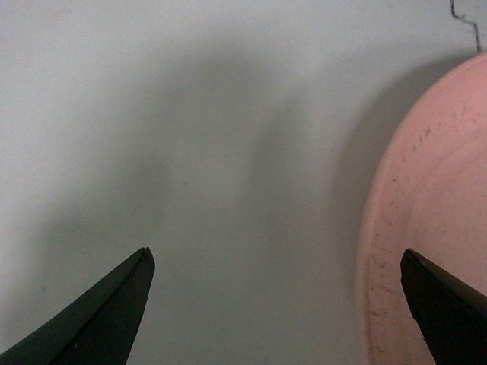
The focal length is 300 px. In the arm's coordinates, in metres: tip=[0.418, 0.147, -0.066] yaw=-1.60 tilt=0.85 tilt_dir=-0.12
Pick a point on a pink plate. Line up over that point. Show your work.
Pink plate: at (434, 227)
Going straight down, the gripper lands at: (261, 255)
Error right in the image: about 0.068 m
Error up in the image: about 0.012 m
Image right, in the arm's axes = (cos(yaw), sin(yaw)) = (cos(-1.60), sin(-1.60)) = (-0.029, -1.000)
Image up, in the arm's axes = (-sin(yaw), cos(yaw)) = (1.000, -0.029)
Move = error right * image right + error up * image up = 0.068 * (-0.029, -1.000) + 0.012 * (1.000, -0.029) = (0.010, -0.068) m
Target = tip + move = (0.418, 0.147) + (0.010, -0.068) = (0.428, 0.079) m
Distance to move = sqrt(0.010^2 + (-0.068)^2) = 0.069 m
Lined up already (within 0.02 m)? 0.069 >= 0.02, so no
